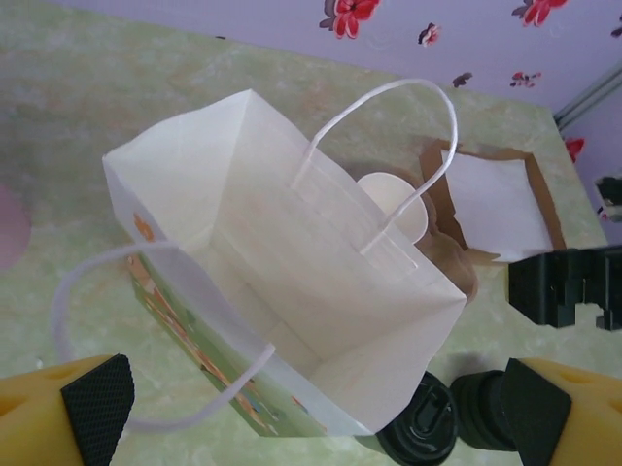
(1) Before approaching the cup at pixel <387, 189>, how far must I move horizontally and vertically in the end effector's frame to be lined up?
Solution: right by 7.7 centimetres, then down by 9.2 centimetres
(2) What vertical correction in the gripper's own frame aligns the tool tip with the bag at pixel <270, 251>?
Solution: down by 13.8 centimetres
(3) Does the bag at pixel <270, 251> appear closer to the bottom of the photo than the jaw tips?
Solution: no
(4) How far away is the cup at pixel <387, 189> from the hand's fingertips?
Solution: about 34.7 centimetres
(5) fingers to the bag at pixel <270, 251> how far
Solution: about 30.3 centimetres
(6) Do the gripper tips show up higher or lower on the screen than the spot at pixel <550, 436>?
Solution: higher
